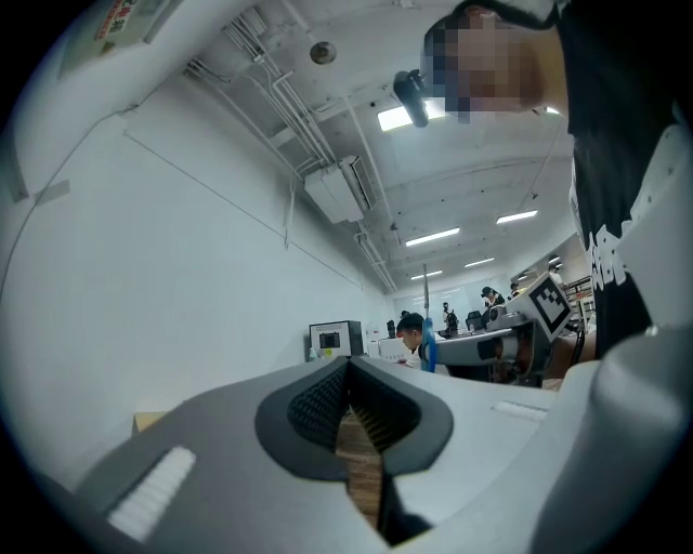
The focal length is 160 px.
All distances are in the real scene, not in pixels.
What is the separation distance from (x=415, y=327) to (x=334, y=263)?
1869 mm

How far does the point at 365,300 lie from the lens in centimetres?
400.5

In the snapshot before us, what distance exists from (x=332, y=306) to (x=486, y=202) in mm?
4606

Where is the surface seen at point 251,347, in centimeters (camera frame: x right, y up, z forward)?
(-66.6, -51.4, 101.7)

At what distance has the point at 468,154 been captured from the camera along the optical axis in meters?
1.992

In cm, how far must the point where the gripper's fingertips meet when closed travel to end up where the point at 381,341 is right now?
171.1

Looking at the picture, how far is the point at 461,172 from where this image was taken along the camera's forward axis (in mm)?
2277

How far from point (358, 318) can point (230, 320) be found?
260.9cm

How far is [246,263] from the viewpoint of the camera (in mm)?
1154

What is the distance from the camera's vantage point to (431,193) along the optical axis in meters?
3.064

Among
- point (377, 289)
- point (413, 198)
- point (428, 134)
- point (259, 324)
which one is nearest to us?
point (259, 324)

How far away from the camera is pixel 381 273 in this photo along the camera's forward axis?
15.918 feet

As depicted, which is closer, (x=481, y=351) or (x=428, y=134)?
(x=481, y=351)

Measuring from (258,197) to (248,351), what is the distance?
1358 millimetres

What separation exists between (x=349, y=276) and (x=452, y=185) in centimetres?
292.7

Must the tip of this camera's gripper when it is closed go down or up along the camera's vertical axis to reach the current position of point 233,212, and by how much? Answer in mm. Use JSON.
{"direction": "up", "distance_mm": 554}

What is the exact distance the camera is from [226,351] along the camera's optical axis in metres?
0.839

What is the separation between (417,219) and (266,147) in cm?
368.1

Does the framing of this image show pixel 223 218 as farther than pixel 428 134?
No

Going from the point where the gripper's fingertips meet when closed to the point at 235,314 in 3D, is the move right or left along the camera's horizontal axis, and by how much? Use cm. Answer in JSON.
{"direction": "left", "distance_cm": 75.3}

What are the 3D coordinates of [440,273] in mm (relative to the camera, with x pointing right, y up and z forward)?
(3558, 92, 5680)

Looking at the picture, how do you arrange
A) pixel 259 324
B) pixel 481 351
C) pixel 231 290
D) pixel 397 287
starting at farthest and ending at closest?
pixel 397 287 > pixel 259 324 > pixel 231 290 > pixel 481 351

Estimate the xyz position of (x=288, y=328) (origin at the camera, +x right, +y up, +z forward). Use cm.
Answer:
(-52.2, -48.4, 141.7)

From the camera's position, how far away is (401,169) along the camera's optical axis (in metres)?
2.390

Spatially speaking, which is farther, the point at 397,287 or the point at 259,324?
the point at 397,287

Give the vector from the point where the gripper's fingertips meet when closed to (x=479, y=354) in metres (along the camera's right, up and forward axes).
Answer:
(0.131, -0.029, 0.024)

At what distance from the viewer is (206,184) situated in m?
0.884
